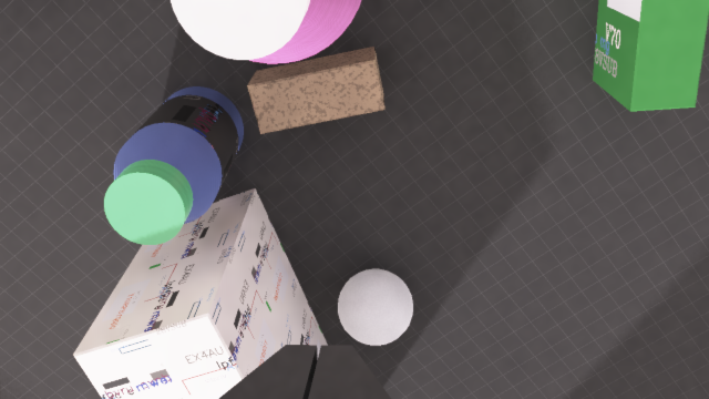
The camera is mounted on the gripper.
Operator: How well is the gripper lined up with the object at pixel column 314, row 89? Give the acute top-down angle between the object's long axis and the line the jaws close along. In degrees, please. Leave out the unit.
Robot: 11
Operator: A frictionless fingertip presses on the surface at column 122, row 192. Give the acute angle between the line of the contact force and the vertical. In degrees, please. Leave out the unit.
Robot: 0
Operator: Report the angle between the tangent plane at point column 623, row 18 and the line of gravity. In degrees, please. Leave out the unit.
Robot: 0
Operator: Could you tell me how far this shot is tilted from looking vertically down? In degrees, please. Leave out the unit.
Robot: 25
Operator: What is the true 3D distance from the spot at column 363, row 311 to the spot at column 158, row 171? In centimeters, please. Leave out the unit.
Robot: 13
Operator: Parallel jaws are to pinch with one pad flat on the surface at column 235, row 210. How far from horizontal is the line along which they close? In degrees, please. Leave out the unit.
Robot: 0
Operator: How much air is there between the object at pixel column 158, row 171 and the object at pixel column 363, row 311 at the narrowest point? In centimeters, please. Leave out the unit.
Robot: 9
